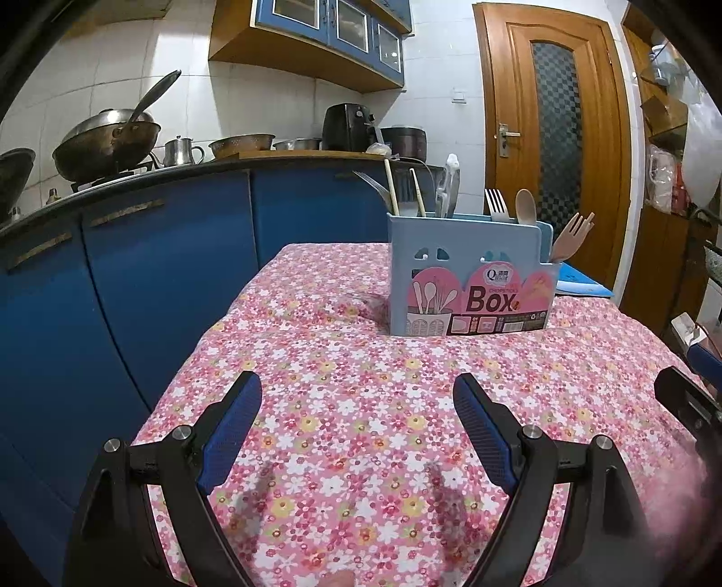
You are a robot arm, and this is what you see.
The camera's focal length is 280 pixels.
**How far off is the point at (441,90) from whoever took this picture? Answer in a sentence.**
Relative to the camera, the point at (441,90) sits at a depth of 123.1 centimeters.

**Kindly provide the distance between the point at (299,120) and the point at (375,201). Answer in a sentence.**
The distance from the point at (299,120) to the point at (375,201) is 67.1 centimeters.

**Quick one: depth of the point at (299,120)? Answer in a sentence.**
The range from the camera to the point at (299,120) is 116.9 centimeters.

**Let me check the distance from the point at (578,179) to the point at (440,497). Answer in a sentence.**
The straight-line distance between the point at (578,179) and the point at (440,497) is 158.7 centimeters.

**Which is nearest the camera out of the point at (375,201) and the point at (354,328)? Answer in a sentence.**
Between the point at (375,201) and the point at (354,328), the lens is nearest to the point at (354,328).

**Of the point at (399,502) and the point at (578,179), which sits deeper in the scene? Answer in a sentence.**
In terms of distance to the camera, between the point at (399,502) and the point at (578,179) the larger belongs to the point at (578,179).

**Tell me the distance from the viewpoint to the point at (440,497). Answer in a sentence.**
The z-distance from the camera to the point at (440,497) is 11.6 centimeters.

